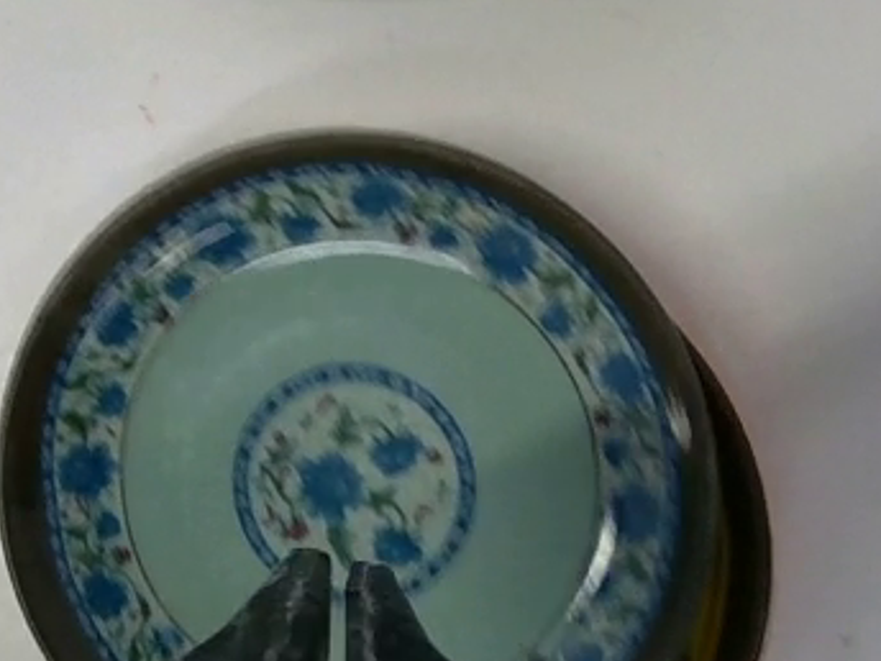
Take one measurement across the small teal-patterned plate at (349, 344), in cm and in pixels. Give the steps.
True span ≈ 15.0 cm
Edges: (7, 414), (708, 435)
Apparent span = √((708 − 7)² + (435 − 414)²) = 701 px
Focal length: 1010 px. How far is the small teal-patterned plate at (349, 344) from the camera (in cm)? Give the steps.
Distance from the camera = focal length × true span / apparent span = 1010 × 15.0 / 701 = 21.6 cm
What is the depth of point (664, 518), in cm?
20.7
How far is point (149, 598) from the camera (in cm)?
23.3
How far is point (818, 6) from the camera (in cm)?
21.1
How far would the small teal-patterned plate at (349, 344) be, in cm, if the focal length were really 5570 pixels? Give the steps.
Distance from the camera = focal length × true span / apparent span = 5570 × 15.0 / 701 = 119.2 cm
